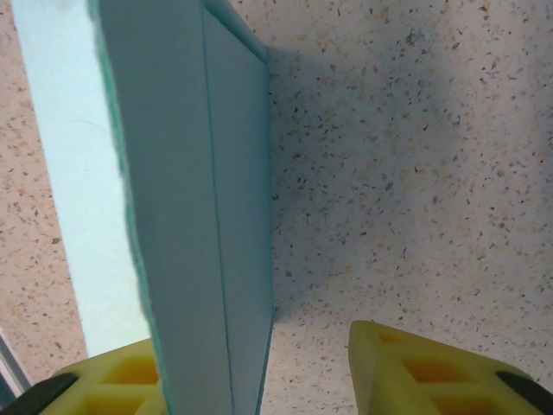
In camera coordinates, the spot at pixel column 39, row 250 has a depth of 20 cm.
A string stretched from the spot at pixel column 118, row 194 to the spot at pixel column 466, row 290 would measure 19 cm.
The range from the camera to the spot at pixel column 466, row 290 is 20 cm.
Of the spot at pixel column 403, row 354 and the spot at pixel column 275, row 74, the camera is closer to the spot at pixel column 403, row 354.
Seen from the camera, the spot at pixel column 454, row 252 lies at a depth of 19 cm.
